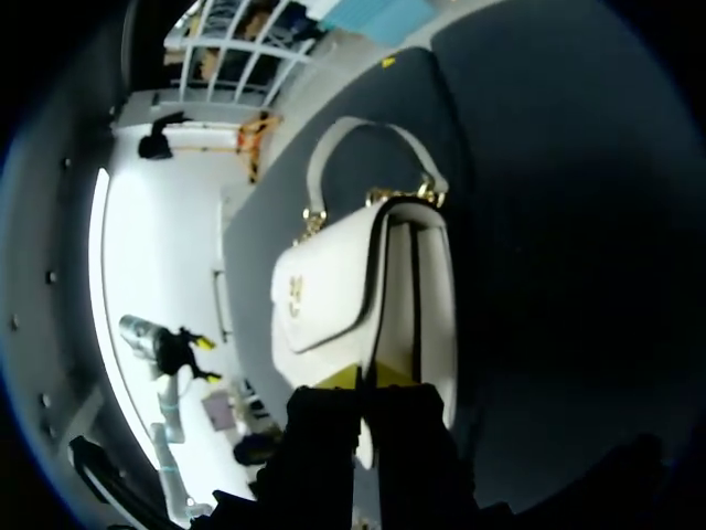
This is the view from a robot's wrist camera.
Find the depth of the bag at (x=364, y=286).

About 10.9 centimeters.

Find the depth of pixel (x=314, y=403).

About 7.5 centimeters.

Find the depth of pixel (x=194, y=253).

About 224.9 centimeters.

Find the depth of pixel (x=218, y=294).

About 236.9 centimeters.

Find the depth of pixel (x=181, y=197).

About 208.0 centimeters.

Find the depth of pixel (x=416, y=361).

About 11.9 centimeters.

